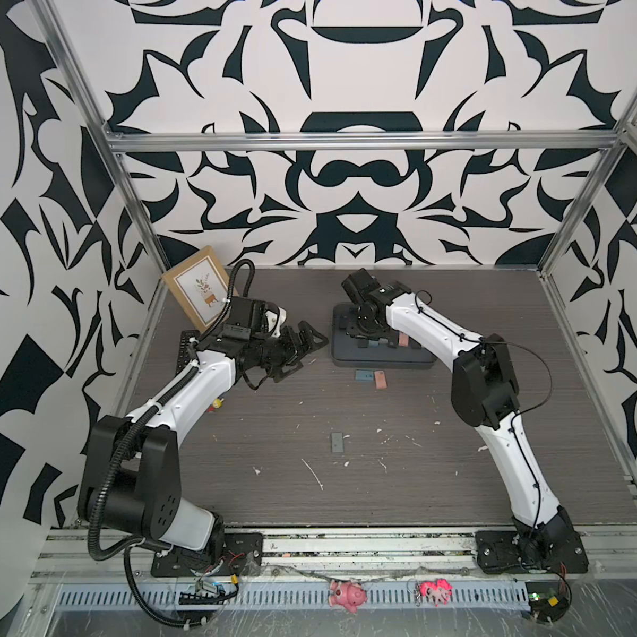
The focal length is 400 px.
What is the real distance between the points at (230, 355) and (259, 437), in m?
0.359
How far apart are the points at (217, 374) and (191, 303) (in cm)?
49.6
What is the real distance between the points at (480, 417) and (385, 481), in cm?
32.6
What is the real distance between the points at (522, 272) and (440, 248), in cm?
27.3
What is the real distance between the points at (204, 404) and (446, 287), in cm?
86.7
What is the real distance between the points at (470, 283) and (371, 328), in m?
0.513
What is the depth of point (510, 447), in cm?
63.9
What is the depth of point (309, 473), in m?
0.855
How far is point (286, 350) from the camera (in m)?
0.772
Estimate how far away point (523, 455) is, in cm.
64.0
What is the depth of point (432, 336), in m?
0.663
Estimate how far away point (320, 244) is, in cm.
120.8
